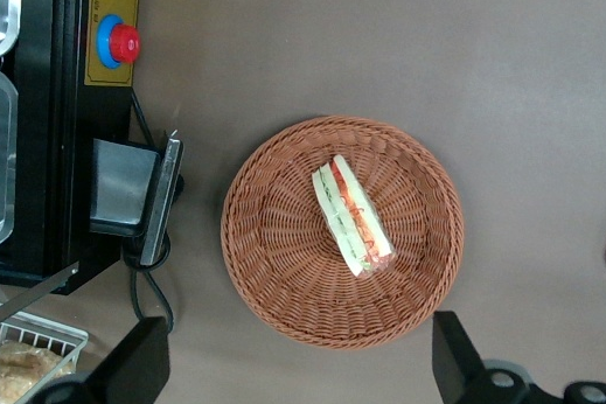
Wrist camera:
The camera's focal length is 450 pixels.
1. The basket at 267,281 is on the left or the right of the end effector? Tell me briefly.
Looks like left.
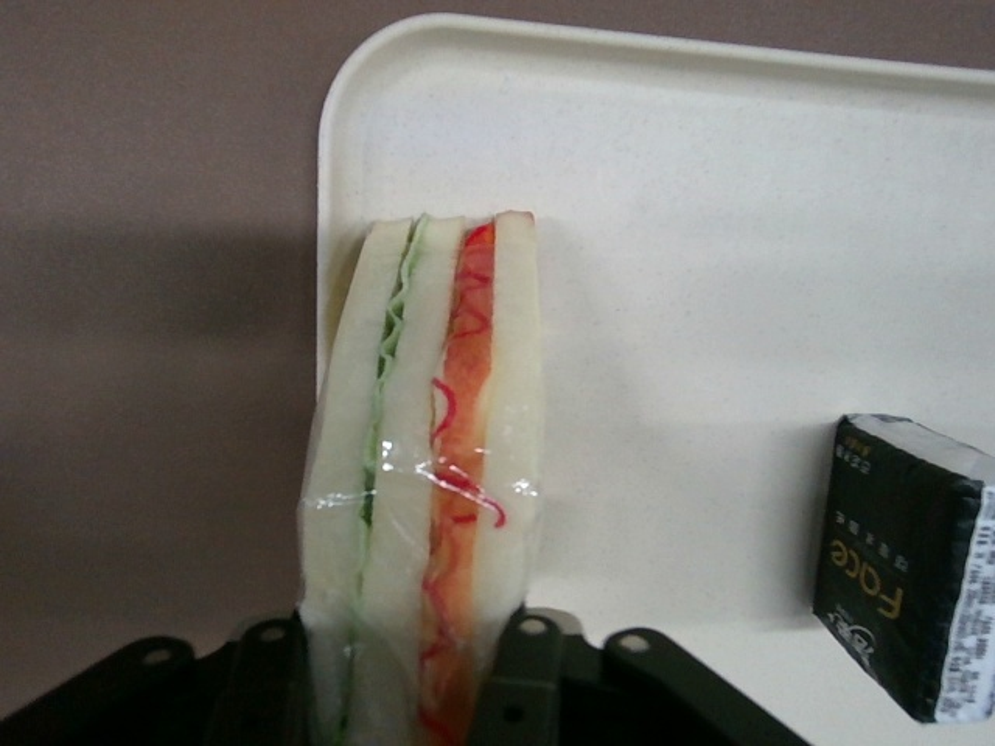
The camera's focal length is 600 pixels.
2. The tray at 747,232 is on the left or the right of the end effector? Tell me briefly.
Looks like right.
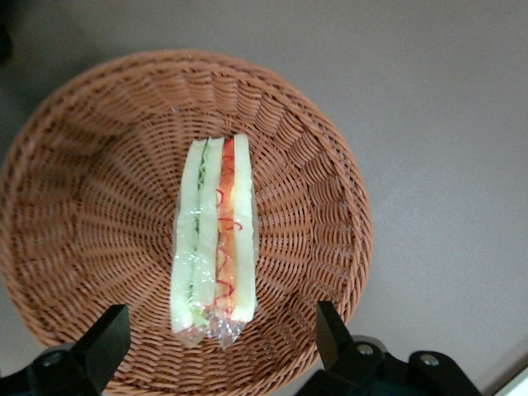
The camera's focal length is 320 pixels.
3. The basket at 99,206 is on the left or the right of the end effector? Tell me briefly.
Looks like left.
